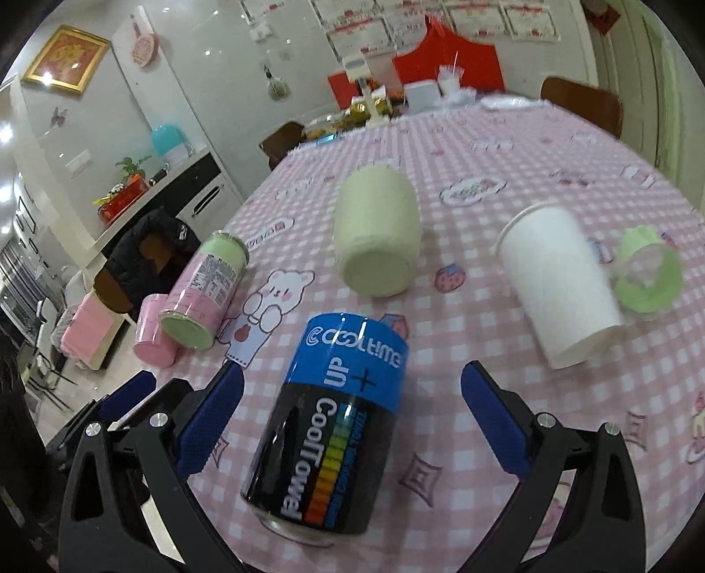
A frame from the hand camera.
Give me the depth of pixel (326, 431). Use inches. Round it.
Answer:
4
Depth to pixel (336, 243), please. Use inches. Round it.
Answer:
8
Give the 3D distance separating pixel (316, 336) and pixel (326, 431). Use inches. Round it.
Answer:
2
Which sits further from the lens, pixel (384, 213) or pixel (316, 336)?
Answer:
pixel (384, 213)
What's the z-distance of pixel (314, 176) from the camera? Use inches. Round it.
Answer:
20
